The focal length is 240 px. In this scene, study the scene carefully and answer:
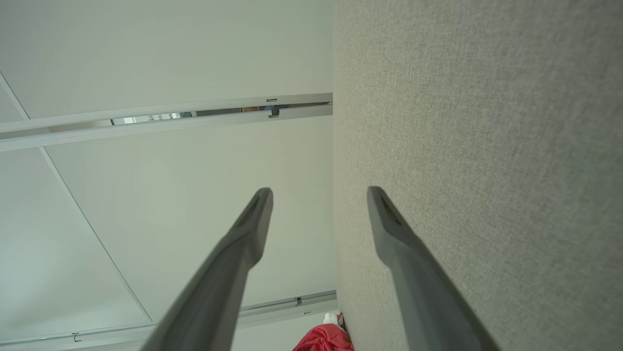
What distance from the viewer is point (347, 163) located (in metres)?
0.380

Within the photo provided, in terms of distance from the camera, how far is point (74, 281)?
96.5 centimetres

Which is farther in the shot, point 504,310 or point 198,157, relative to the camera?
point 198,157

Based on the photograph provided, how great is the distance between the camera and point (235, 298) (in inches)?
2.76

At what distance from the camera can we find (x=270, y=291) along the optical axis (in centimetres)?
123.2

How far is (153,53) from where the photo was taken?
27.49 inches

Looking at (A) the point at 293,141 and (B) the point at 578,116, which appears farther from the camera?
(A) the point at 293,141

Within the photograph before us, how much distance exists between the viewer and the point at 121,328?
1.133m

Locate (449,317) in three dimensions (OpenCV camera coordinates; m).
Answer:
(0.034, 0.035, 0.057)

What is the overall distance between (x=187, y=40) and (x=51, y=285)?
117.2 cm

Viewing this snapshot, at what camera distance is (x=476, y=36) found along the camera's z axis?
0.128 metres

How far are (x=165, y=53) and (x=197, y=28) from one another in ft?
0.405

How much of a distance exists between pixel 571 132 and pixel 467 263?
0.331 feet

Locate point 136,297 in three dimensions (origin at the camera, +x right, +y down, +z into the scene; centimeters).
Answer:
(-82.0, 58.0, 109.8)

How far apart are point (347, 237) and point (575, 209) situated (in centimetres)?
35.6

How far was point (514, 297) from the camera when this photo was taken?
0.131 m

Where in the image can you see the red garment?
(323, 339)

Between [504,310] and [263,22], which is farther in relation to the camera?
[263,22]
